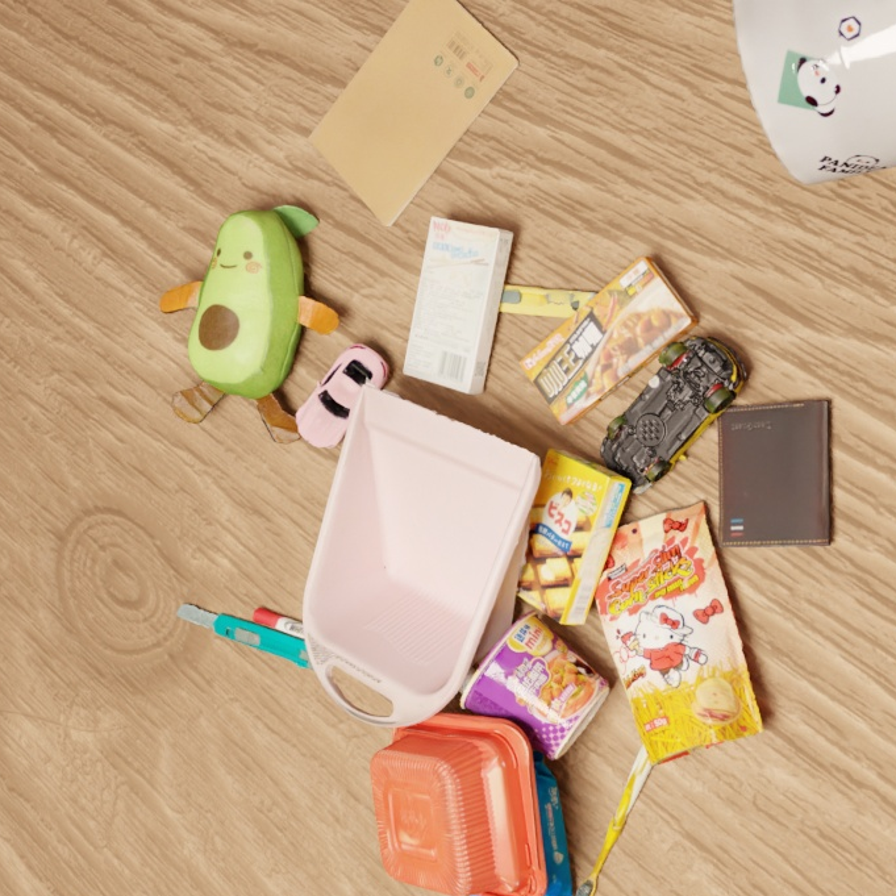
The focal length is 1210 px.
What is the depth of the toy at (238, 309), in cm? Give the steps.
Edges: (280, 205), (280, 443)
Physical size across the view ≈ 24.8 cm
Apparent size = 443 - 205 = 238 px
Distance from the camera = focal length * physical size / apparent size = 1210 * 24.8 / 238 = 126.1 cm
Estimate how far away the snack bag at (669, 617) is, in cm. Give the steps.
Edges: (642, 521), (702, 748)
Physical size across the view ≈ 20.3 cm
Apparent size = sqrt((702 - 642)^2 + (748 - 521)^2) = 235 px
Distance from the camera = focal length * physical size / apparent size = 1210 * 20.3 / 235 = 104.5 cm
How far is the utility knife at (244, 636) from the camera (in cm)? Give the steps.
Edges: (179, 606), (307, 655)
Physical size across the view ≈ 14.7 cm
Apparent size = sqrt((307 - 179)^2 + (655 - 606)^2) = 137 px
Distance from the camera = focal length * physical size / apparent size = 1210 * 14.7 / 137 = 129.8 cm
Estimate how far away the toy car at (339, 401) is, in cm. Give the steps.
Edges: (376, 351), (307, 442)
Physical size across the view ≈ 11.6 cm
Apparent size = sqrt((376 - 307)^2 + (442 - 351)^2) = 114 px
Distance from the camera = focal length * physical size / apparent size = 1210 * 11.6 / 114 = 123.1 cm
